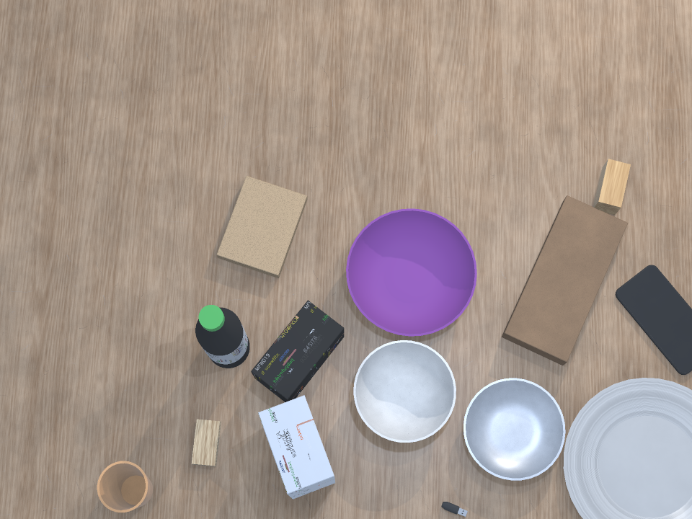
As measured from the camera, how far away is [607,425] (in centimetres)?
166.8

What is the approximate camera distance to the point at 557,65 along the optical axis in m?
1.797

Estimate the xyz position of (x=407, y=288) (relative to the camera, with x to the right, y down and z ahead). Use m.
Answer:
(0.087, 0.041, 1.715)

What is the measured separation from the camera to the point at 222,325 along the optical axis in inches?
58.53

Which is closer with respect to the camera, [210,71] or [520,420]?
[520,420]

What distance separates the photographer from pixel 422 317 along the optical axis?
169.9 centimetres

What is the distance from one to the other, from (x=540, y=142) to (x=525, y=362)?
1.063 feet

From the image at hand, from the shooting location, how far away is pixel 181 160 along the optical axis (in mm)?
1762

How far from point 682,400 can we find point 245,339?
0.605m

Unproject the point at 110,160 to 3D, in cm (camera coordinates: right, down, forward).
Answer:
(-34.1, -14.4, 176.2)

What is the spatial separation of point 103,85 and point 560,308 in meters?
0.737

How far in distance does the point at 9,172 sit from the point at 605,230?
85.6 cm

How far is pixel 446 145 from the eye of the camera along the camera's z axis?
5.801 feet

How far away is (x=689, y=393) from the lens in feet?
5.475

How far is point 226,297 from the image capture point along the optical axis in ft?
5.629

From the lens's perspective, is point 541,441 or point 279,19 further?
point 279,19

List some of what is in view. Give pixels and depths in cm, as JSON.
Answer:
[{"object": "bottle", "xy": [222, 336], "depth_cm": 152.7}, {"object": "plug", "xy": [453, 508], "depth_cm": 163.9}]
